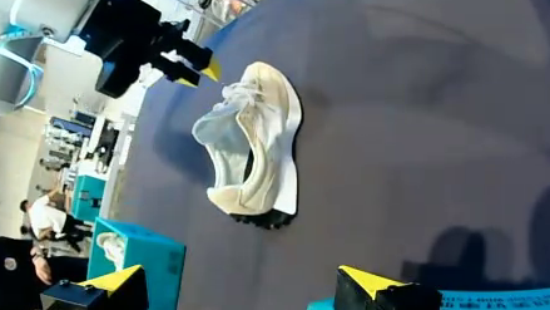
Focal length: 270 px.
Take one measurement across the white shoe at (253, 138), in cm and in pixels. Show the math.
Actual span ≈ 14.8 cm
Opposite edges: (194, 135), (292, 141)
Apparent span = √((292 - 194)² + (141 - 135)²) = 98 px
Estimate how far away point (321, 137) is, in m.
0.38
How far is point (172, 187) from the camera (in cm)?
69.0
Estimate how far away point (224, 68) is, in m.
0.66
